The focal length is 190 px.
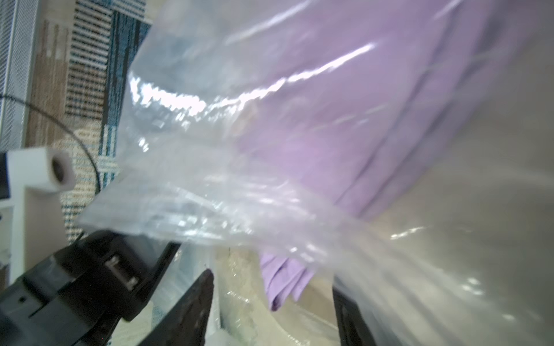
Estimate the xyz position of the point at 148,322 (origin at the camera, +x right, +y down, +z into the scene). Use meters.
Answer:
(-0.350, 0.392, 0.540)

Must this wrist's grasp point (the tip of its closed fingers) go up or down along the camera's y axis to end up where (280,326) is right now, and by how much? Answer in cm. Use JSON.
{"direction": "down", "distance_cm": 11.8}

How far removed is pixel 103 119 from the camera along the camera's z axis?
0.458m

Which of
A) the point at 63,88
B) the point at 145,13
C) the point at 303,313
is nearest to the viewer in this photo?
the point at 303,313

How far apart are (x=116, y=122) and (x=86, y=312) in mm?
481

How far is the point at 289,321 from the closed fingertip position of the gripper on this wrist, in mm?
158

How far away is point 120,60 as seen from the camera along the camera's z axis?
46.6 centimetres

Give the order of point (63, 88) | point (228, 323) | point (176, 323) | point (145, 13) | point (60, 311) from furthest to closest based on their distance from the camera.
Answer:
point (145, 13) → point (63, 88) → point (228, 323) → point (60, 311) → point (176, 323)

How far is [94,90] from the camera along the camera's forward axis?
0.446 metres

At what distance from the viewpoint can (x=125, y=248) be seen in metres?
0.156

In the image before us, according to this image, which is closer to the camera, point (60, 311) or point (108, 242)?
point (60, 311)

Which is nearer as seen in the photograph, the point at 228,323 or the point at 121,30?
the point at 228,323

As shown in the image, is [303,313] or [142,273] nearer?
[142,273]

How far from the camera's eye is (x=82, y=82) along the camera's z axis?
0.434m

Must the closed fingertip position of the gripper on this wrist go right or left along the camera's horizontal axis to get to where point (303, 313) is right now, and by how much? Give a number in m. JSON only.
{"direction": "right", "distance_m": 0.029}

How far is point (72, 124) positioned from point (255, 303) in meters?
0.525

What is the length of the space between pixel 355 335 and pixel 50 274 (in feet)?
0.559

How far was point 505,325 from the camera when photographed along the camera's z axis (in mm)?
91

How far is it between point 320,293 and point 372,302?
0.187 ft

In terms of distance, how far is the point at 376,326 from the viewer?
6.3 centimetres

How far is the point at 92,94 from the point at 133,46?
143 mm

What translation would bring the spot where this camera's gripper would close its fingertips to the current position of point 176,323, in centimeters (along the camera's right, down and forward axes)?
(-3.2, -0.5, -3.3)

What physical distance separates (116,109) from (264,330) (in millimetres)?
542

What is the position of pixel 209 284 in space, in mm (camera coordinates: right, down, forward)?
(-29, 47, 87)

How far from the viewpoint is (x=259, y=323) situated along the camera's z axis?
0.871 ft

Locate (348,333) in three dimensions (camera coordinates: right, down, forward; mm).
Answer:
(31, 62, 80)

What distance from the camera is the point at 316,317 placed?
18.4 cm
